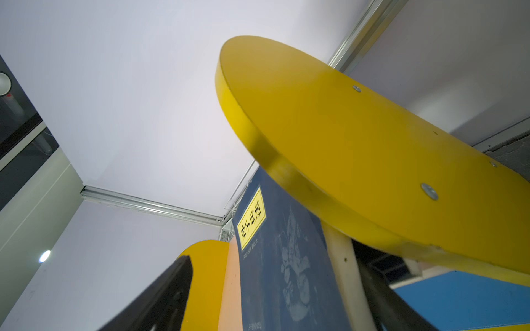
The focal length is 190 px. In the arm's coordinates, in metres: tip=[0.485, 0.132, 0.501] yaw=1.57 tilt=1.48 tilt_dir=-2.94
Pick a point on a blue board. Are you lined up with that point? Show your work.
Blue board: pixel (289, 290)
Spot straight below the gripper: (298, 271)
Offset right in the picture ≈ -0.017 m
Offset up in the picture ≈ -0.003 m
Picture right, in the arm's axes = (cos(yaw), sin(yaw)) = (cos(1.57), sin(1.57)) = (0.001, 1.000)
Picture up, in the arm's axes = (-sin(yaw), cos(yaw)) = (-1.000, 0.001)
Move = offset right * picture right + offset up * picture up = -0.017 * (0.001, 1.000) + (-0.003) * (-1.000, 0.001) = (0.003, -0.017) m
Target = tip + move = (0.485, 0.132) + (0.003, -0.017) = (0.488, 0.115) m
Length of the move = sqrt(0.003^2 + (-0.017)^2) = 0.017 m
Lined up (within 0.02 m)? 0.017 < 0.02, so yes
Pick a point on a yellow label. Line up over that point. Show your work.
Yellow label: pixel (252, 218)
Spot straight below the gripper: (298, 271)
Offset right in the picture ≈ -0.056 m
Offset up in the picture ≈ 0.064 m
Picture right, in the arm's axes = (cos(yaw), sin(yaw)) = (cos(1.57), sin(1.57)) = (0.001, 1.000)
Picture up, in the arm's axes = (-sin(yaw), cos(yaw)) = (-1.000, 0.001)
Move = offset right * picture right + offset up * picture up = -0.056 * (0.001, 1.000) + 0.064 * (-1.000, 0.001) = (-0.064, -0.056) m
Target = tip + move = (0.485, 0.132) + (-0.064, -0.056) = (0.421, 0.076) m
Length of the move = sqrt((-0.064)^2 + (-0.056)^2) = 0.085 m
Lined up before the move (within 0.02 m)? 0.085 >= 0.02, so no
